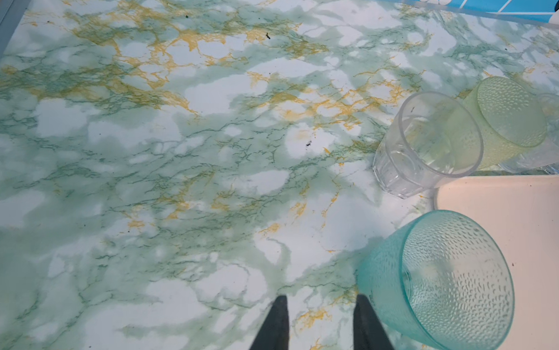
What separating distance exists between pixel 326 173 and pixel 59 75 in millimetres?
297

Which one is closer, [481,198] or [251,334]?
[251,334]

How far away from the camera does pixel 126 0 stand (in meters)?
0.365

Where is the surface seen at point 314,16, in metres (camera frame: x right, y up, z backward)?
(0.053, 0.218, -0.390)

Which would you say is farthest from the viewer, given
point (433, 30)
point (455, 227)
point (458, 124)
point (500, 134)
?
point (433, 30)

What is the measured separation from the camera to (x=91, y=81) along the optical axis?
12.72 inches

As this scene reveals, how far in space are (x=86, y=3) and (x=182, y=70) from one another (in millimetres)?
143

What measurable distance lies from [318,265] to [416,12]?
15.93 inches

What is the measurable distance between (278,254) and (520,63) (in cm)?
48.3

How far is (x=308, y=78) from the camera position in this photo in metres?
0.351

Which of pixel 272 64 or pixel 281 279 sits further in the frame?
pixel 272 64

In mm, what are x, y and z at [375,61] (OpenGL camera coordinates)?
(137, 150, -370)

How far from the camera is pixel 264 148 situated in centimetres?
31.3

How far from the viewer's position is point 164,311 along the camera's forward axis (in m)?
0.257

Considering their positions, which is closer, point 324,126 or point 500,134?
point 500,134

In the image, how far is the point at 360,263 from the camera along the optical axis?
27.9 centimetres

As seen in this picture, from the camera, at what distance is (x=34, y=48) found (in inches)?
13.00

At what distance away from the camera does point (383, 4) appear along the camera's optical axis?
414 millimetres

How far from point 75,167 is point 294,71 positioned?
24.6 cm

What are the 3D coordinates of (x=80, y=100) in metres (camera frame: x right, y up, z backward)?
(-0.200, 0.073, -0.315)

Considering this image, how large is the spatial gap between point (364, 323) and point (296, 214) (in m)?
0.212

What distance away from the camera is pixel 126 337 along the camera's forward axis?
0.250 metres

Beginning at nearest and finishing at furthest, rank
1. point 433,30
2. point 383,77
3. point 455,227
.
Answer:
point 455,227 < point 383,77 < point 433,30
